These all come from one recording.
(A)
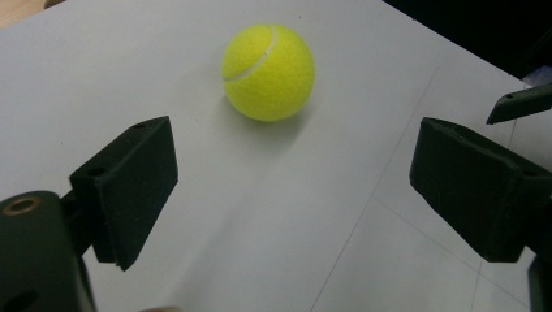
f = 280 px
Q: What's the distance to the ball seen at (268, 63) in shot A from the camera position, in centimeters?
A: Approximately 17.2 centimetres
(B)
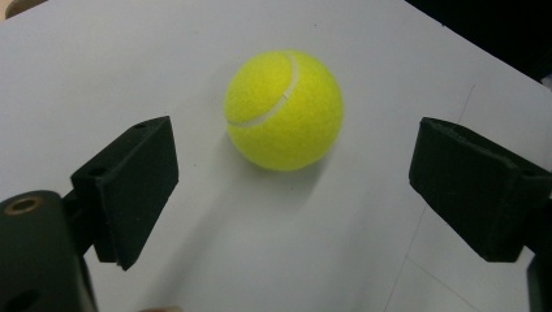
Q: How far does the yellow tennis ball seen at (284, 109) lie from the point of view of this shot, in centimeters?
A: Approximately 13.1 centimetres
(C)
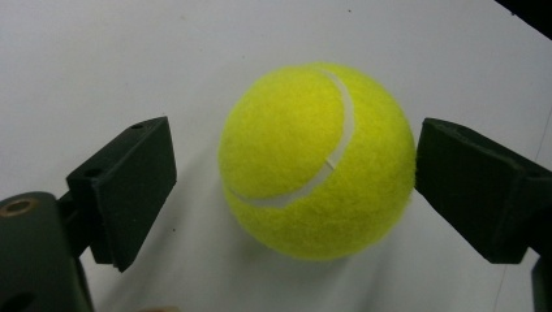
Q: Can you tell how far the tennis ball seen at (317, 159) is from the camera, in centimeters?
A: Approximately 7.0 centimetres
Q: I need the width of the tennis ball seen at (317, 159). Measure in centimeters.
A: Approximately 5.7 centimetres
